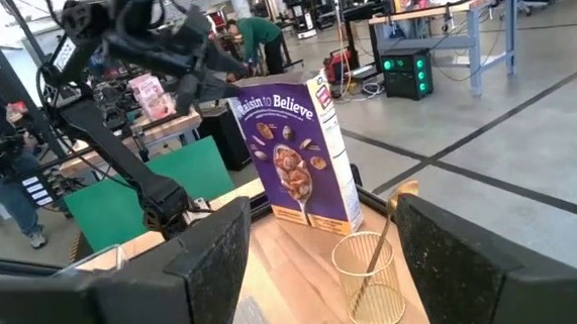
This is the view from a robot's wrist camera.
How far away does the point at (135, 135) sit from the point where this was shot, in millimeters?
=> The point at (135, 135) sits about 1905 millimeters away.
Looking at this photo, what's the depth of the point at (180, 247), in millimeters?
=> Approximately 70 millimeters.
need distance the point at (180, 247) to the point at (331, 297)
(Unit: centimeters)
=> 48.6 centimeters or so.
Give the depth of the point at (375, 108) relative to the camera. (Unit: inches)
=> The point at (375, 108) sits about 148.2 inches away.
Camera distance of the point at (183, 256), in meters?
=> It's roughly 0.066 meters from the lens.
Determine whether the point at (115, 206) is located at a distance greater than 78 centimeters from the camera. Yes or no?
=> yes
